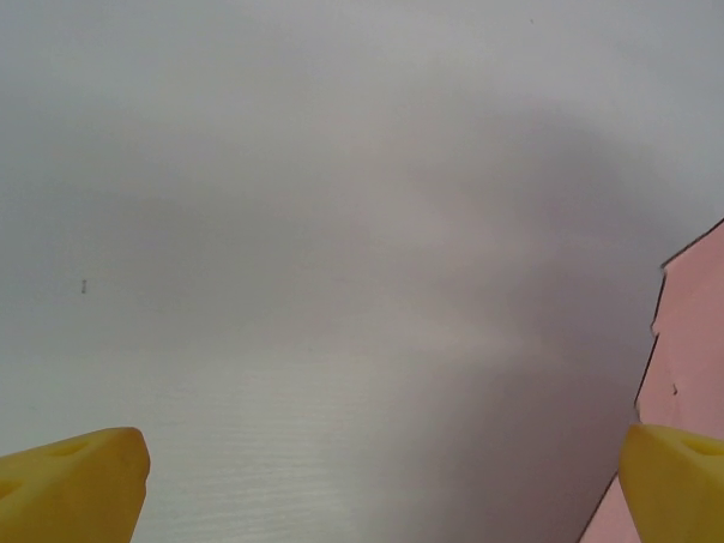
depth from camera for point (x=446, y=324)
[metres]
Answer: 0.264
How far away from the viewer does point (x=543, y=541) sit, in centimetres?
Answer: 25.2
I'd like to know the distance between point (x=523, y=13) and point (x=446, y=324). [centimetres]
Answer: 26.4
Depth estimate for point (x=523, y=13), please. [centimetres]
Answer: 36.6
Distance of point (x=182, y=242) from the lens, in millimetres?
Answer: 216
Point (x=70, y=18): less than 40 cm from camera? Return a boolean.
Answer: true
